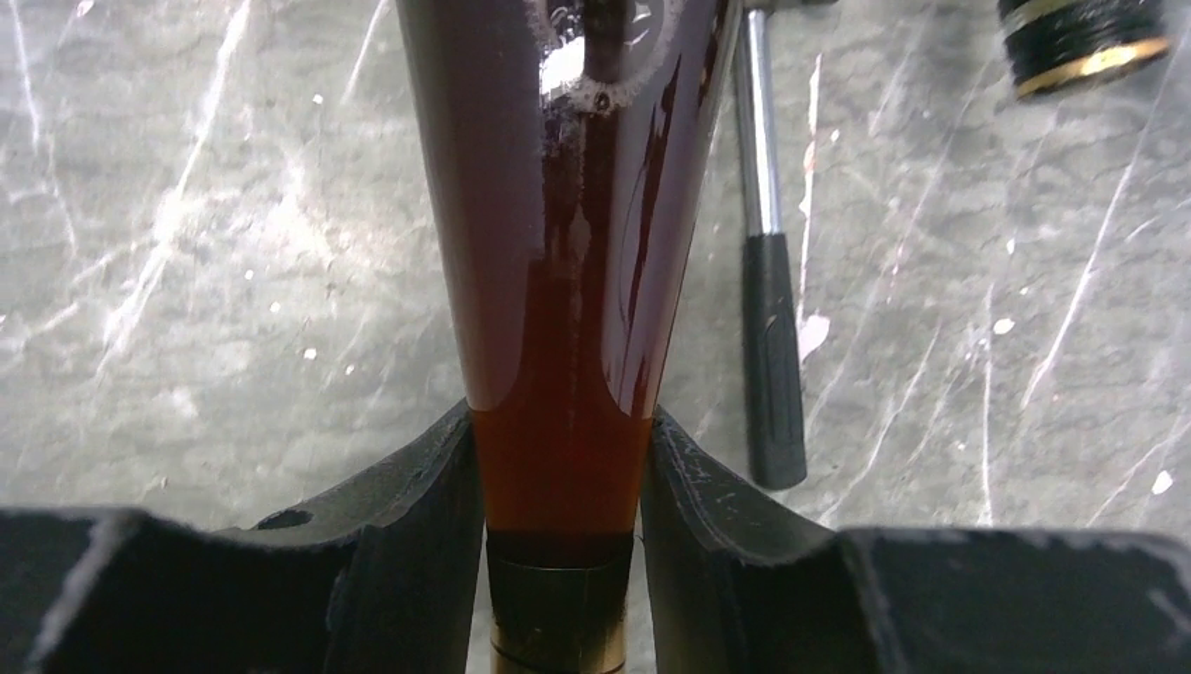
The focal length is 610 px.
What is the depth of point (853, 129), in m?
0.199
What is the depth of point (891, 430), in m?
0.212
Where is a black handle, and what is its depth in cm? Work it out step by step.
Position in the image: (771, 330)
Edges: (761, 235), (780, 489)
Span in pixels = sqrt((780 - 761)^2 + (489 - 235)^2) = 255 px
Actual span ≈ 8.1 cm
Distance from the camera = focal length * actual span / span in pixels = 610 * 8.1 / 255 = 19.4 cm
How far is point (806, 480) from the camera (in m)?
0.206
